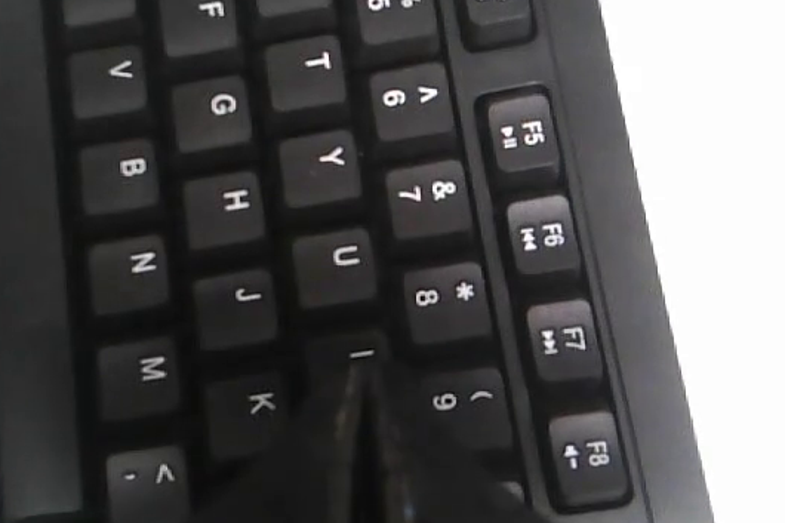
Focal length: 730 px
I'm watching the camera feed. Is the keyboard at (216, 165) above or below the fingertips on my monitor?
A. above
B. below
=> A.
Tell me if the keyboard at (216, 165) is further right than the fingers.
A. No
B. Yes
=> A.
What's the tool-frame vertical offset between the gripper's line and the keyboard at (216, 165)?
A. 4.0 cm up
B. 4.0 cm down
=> A.
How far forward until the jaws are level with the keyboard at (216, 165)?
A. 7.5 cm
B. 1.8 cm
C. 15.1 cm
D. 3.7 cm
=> D.
